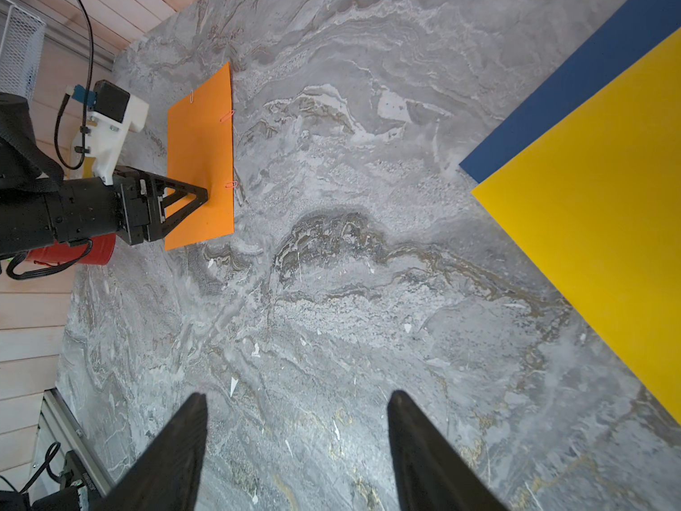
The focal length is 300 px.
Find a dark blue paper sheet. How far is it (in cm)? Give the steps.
Pixel: (585, 75)
Opposite edges: (582, 43), (612, 80)
Size in the image = sqrt((612 - 582)**2 + (80 - 43)**2) = 48 px
Physical size ~ 2.7 cm
Distance = focal length * physical size / size in the image = 300 * 2.7 / 48 = 16.9 cm
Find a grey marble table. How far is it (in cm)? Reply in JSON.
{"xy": [351, 299], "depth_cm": 25.2}
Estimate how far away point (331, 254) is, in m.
0.269
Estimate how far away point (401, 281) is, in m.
0.228
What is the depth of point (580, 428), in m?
0.161
